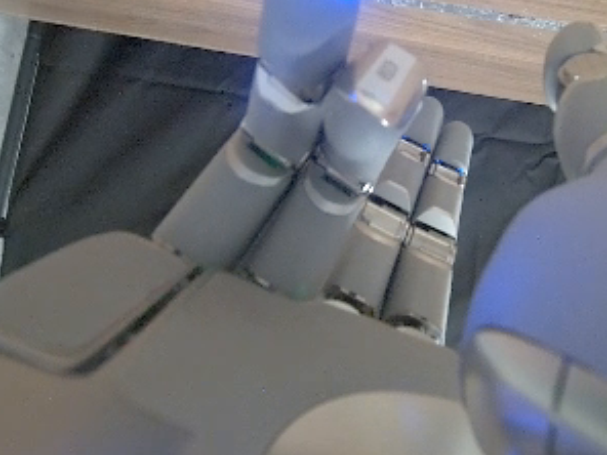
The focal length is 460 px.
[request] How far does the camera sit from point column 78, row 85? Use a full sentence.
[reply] Looking through the camera, point column 78, row 85 is about 0.682 m away.
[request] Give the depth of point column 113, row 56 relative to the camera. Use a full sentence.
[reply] Along the camera's viewing axis, point column 113, row 56 is 0.672 m out.
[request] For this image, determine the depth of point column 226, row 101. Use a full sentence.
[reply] Along the camera's viewing axis, point column 226, row 101 is 0.658 m out.
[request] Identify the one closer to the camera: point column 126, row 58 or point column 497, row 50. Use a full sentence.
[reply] Weighing point column 126, row 58 against point column 497, row 50 for camera distance, the nearer is point column 497, row 50.
